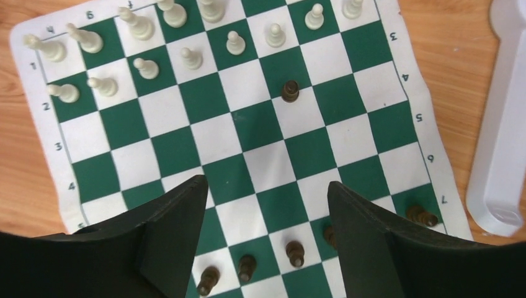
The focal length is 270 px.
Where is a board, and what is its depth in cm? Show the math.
Pixel: (257, 124)
Opposite edges: (43, 148), (443, 148)
Size in pixels = 443 − 43 = 400 px
Physical size ≈ 35.1 cm
Depth = focal length × physical size ÷ size in pixels = 270 × 35.1 ÷ 400 = 23.7 cm
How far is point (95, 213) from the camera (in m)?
0.23
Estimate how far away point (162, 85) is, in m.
0.23
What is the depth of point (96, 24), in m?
0.23
